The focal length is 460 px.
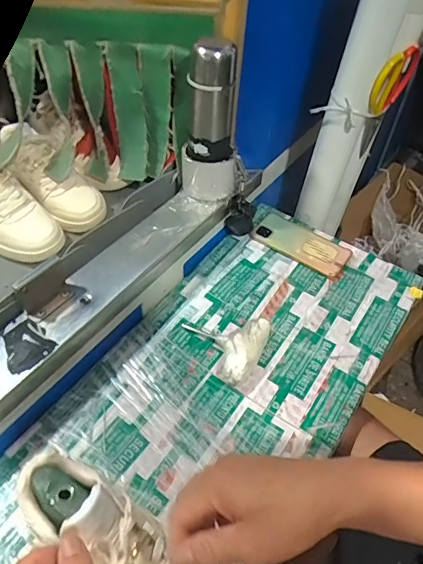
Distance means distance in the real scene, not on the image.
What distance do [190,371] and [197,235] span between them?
230mm

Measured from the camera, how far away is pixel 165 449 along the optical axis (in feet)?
1.83

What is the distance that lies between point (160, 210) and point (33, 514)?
463 mm

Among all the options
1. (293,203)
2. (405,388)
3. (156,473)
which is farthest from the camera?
(405,388)

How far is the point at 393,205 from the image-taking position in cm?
150.4

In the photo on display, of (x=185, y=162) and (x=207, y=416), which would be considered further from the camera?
(x=185, y=162)

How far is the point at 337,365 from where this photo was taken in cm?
64.9

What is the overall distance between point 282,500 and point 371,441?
0.32 meters

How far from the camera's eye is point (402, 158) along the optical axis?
2367mm

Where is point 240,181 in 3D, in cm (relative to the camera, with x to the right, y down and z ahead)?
(4.7, -16.4, 74.3)

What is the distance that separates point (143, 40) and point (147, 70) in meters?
0.04

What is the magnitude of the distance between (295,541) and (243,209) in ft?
1.75

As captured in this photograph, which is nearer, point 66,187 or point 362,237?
point 66,187

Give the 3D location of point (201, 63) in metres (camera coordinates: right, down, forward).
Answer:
(-0.013, -0.296, 0.617)

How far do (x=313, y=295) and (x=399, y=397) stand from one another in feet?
2.81

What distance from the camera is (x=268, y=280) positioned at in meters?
0.74

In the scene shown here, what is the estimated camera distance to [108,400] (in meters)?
0.59

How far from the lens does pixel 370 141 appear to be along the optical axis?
820 millimetres

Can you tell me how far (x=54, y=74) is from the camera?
697mm

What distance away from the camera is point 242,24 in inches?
25.54

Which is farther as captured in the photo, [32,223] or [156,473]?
[32,223]

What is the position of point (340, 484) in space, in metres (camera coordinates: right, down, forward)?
(0.094, 0.147, 0.335)

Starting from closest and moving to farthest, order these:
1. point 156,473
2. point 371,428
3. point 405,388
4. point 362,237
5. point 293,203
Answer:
point 156,473
point 371,428
point 293,203
point 405,388
point 362,237
